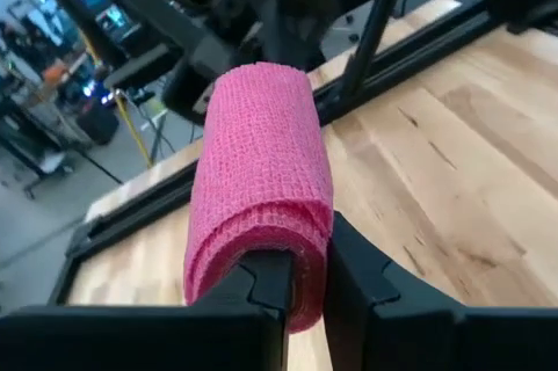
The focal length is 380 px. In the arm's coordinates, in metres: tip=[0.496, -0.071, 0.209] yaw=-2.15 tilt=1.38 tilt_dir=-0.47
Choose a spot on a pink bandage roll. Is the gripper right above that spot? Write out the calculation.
Pink bandage roll: at (261, 197)
Going straight down, the gripper lands at: (305, 231)
Offset right in the picture ≈ -0.001 m
Offset up in the picture ≈ -0.010 m, after correcting for the viewing angle (in raw pixels, the point is above the landing spot)
Picture right, in the arm's axes = (cos(yaw), sin(yaw)) = (cos(-2.15), sin(-2.15)) = (-0.547, -0.837)
Picture up, in the arm's axes = (-sin(yaw), cos(yaw)) = (0.837, -0.547)
Move = offset right × picture right + offset up × picture up = -0.001 × (-0.547, -0.837) + (-0.010) × (0.837, -0.547) = (-0.008, 0.006) m
Goal = tip + move = (0.496, -0.071) + (-0.008, 0.006) = (0.488, -0.065) m
Length of the move = √((-0.008)² + 0.006²) = 0.010 m
Lined up (within 0.02 m)? 0.010 < 0.02, so yes
